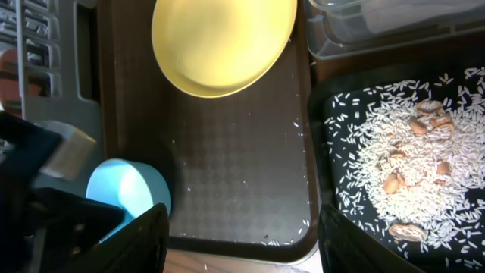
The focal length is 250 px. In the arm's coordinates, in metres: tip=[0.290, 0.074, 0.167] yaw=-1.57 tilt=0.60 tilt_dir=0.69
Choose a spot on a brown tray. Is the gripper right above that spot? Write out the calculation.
Brown tray: at (226, 146)
Spot straight below the gripper: (308, 173)
Error right in the image: about -0.095 m
Error up in the image: about 0.027 m
Image right, in the arm's axes = (cos(yaw), sin(yaw)) = (cos(-1.57), sin(-1.57)) = (0.001, -1.000)
Image up, in the arm's axes = (-sin(yaw), cos(yaw)) = (1.000, 0.001)
Move = error right * image right + error up * image up = -0.095 * (0.001, -1.000) + 0.027 * (1.000, 0.001) = (0.027, 0.095) m
Goal = tip + move = (0.290, 0.074) + (0.027, 0.095) = (0.317, 0.169) m
Distance to move = sqrt(0.027^2 + 0.095^2) = 0.099 m
Lined up (within 0.02 m)? 0.099 >= 0.02, so no
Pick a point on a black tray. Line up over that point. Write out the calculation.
Black tray: at (458, 61)
Spot straight below the gripper: (308, 173)
Error right in the image: about 0.124 m
Error up in the image: about 0.101 m
Image right, in the arm's axes = (cos(yaw), sin(yaw)) = (cos(-1.57), sin(-1.57)) = (0.001, -1.000)
Image up, in the arm's axes = (-sin(yaw), cos(yaw)) = (1.000, 0.001)
Move = error right * image right + error up * image up = 0.124 * (0.001, -1.000) + 0.101 * (1.000, 0.001) = (0.101, -0.124) m
Goal = tip + move = (0.290, 0.074) + (0.101, -0.124) = (0.391, -0.050) m
Distance to move = sqrt(0.101^2 + (-0.124)^2) = 0.160 m
Lined up to begin with (within 0.02 m)? 0.160 >= 0.02, so no
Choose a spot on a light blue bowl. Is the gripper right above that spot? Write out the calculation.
Light blue bowl: at (126, 185)
Spot straight below the gripper: (308, 173)
Error right in the image: about -0.254 m
Error up in the image: about -0.031 m
Image right, in the arm's axes = (cos(yaw), sin(yaw)) = (cos(-1.57), sin(-1.57)) = (0.001, -1.000)
Image up, in the arm's axes = (-sin(yaw), cos(yaw)) = (1.000, 0.001)
Move = error right * image right + error up * image up = -0.254 * (0.001, -1.000) + (-0.031) * (1.000, 0.001) = (-0.031, 0.254) m
Goal = tip + move = (0.290, 0.074) + (-0.031, 0.254) = (0.259, 0.328) m
Distance to move = sqrt((-0.031)^2 + 0.254^2) = 0.256 m
Lined up (within 0.02 m)? 0.256 >= 0.02, so no
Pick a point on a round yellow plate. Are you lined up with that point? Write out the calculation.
Round yellow plate: at (220, 38)
Spot straight below the gripper: (308, 173)
Error right in the image: about -0.102 m
Error up in the image: about 0.157 m
Image right, in the arm's axes = (cos(yaw), sin(yaw)) = (cos(-1.57), sin(-1.57)) = (0.001, -1.000)
Image up, in the arm's axes = (-sin(yaw), cos(yaw)) = (1.000, 0.001)
Move = error right * image right + error up * image up = -0.102 * (0.001, -1.000) + 0.157 * (1.000, 0.001) = (0.157, 0.102) m
Goal = tip + move = (0.290, 0.074) + (0.157, 0.102) = (0.447, 0.176) m
Distance to move = sqrt(0.157^2 + 0.102^2) = 0.187 m
Lined up (within 0.02 m)? 0.187 >= 0.02, so no
